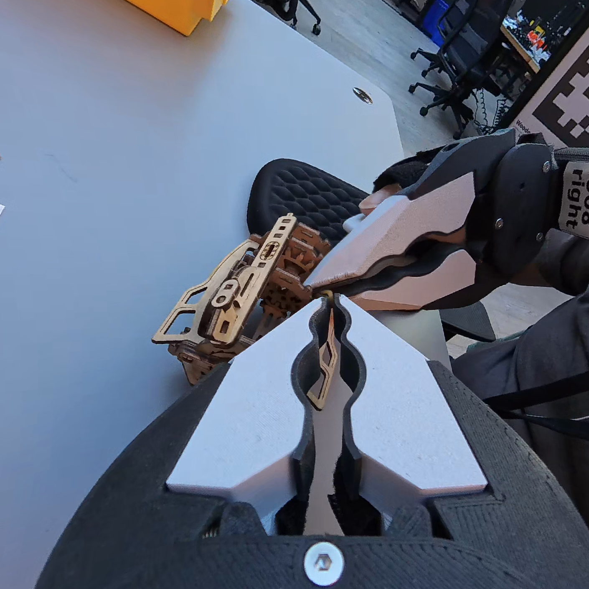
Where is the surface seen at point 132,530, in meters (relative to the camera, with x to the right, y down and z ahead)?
(-0.028, 0.041, 0.058)

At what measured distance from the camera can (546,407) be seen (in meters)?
0.266

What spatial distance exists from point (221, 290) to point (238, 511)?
94 millimetres

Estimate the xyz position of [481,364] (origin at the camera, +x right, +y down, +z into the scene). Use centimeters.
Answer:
(22.3, 8.4, 36.9)

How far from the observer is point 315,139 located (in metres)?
0.397

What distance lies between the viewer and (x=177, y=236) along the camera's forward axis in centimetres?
23.9

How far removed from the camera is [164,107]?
31.2 centimetres

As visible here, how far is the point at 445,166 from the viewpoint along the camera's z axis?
161 millimetres

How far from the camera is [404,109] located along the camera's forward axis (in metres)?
3.022

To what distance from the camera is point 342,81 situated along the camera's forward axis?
0.535 metres

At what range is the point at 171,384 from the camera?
0.592 feet

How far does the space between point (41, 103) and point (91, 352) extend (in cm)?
18.3

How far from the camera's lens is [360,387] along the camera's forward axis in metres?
0.084

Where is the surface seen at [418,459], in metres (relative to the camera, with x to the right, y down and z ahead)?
(0.026, 0.034, 0.063)

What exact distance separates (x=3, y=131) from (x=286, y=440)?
0.860ft
